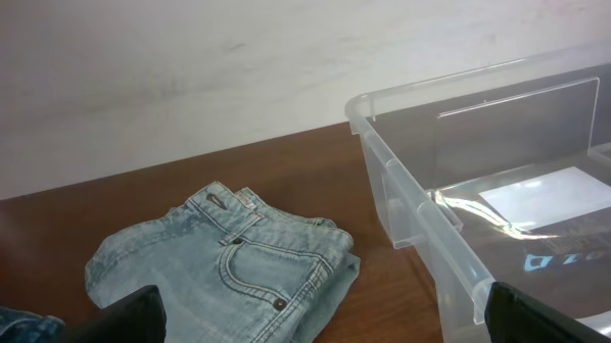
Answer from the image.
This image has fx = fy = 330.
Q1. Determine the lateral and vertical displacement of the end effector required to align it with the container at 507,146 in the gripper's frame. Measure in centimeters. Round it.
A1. 21 right, 6 down

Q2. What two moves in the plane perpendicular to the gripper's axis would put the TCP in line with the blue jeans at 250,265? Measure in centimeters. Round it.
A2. 7 left, 13 down

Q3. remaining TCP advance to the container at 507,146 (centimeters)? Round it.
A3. 30

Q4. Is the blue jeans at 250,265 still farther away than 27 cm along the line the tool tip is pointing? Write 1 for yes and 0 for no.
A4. 0

